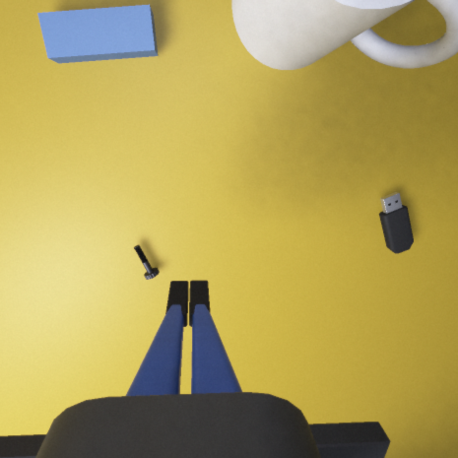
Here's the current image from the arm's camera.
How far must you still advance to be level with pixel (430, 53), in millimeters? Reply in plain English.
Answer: Only counting the approach direction, pixel (430, 53) is forward of the fingertip plane by 22 millimeters.
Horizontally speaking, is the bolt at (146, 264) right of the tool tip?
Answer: no
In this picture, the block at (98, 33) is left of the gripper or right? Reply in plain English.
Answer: The block at (98, 33) lies to the gripper's left.
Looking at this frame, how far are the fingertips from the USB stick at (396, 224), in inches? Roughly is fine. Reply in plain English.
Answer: The gap from the gripper tips to the USB stick at (396, 224) is around 7 inches.
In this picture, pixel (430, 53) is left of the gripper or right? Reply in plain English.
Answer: Compared with the jaws, pixel (430, 53) is off to the right.
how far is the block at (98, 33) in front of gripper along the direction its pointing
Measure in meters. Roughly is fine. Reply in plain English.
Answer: The fingertips would come level with the block at (98, 33) after a forward move of 0.07 meters.
